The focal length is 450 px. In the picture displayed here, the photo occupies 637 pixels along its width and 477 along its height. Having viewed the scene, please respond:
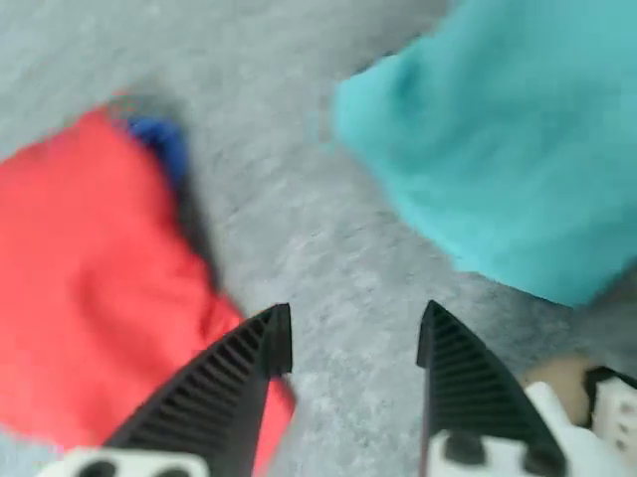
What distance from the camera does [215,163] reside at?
253mm

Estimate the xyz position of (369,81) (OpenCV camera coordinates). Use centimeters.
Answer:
(2.5, -7.4, 21.3)

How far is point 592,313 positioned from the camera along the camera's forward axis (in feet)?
0.688

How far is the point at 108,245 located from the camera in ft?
0.723

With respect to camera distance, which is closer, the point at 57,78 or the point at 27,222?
the point at 27,222

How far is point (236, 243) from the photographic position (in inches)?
10.04

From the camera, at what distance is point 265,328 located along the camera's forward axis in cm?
11.9

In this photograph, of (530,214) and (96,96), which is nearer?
(530,214)

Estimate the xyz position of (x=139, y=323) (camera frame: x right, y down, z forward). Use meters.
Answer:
(-0.093, 0.044, 0.237)

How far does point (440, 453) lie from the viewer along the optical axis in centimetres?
7.4

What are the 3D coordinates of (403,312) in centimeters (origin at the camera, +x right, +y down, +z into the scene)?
(4.5, 3.8, 23.3)

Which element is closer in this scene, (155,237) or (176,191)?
(155,237)

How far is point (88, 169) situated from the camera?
21.7 cm

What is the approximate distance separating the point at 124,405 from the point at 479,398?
0.214 m

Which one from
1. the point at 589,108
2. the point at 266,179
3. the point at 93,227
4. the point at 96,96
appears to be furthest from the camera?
the point at 96,96

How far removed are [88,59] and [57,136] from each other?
0.213ft

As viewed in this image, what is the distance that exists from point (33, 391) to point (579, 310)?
0.273m

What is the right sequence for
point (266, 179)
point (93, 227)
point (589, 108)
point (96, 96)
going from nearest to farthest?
point (589, 108)
point (93, 227)
point (266, 179)
point (96, 96)

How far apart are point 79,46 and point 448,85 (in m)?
0.217

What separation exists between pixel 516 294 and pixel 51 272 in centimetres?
22.6

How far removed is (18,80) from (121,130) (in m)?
0.125

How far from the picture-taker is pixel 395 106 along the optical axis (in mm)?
208

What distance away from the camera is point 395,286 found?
23.3cm
